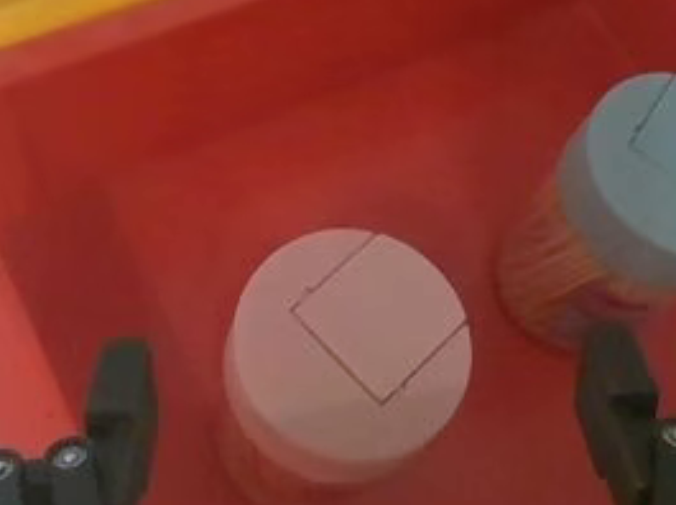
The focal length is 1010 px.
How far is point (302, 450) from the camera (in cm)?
19.4
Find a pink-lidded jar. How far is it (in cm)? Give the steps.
Location: (348, 340)
Edges: (291, 468), (404, 242)
Apparent size = sqrt((404 - 291)^2 + (468 - 242)^2) = 253 px
Physical size: about 5.2 cm
Distance = focal length * physical size / apparent size = 1010 * 5.2 / 253 = 20.8 cm
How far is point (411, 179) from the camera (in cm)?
31.5
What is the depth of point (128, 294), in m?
0.286
